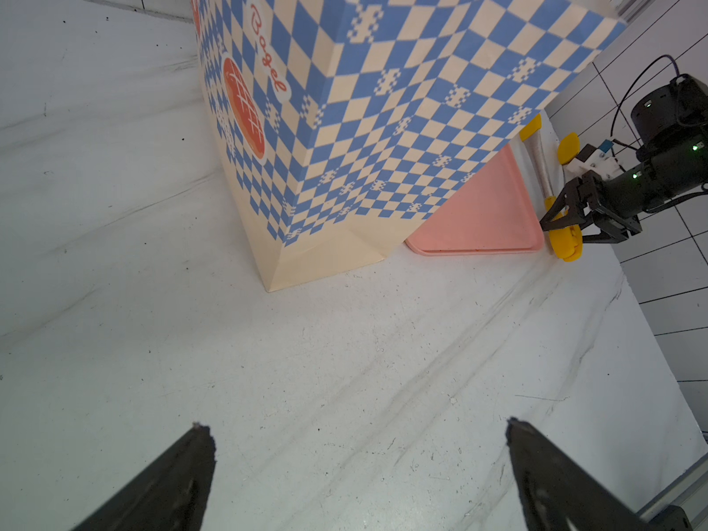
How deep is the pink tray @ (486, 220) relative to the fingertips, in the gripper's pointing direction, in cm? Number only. 38.9
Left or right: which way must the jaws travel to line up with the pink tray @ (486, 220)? right
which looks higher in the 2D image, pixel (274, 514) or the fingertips the fingertips
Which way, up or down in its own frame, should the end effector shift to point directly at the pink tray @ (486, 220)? down
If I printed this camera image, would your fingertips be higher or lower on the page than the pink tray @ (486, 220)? lower
